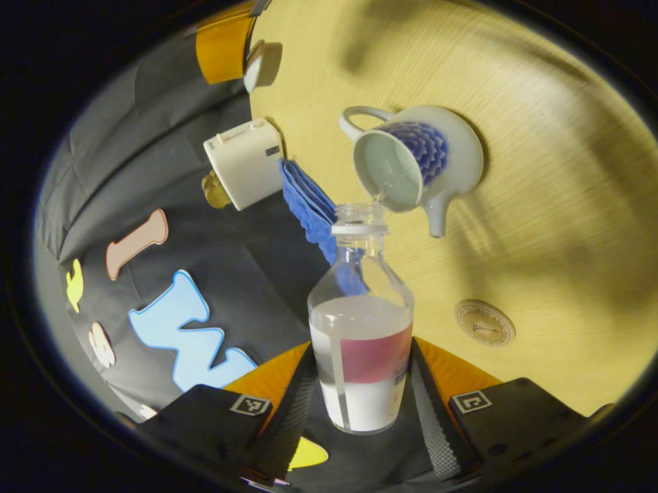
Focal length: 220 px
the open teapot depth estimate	0.098 meters
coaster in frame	Yep
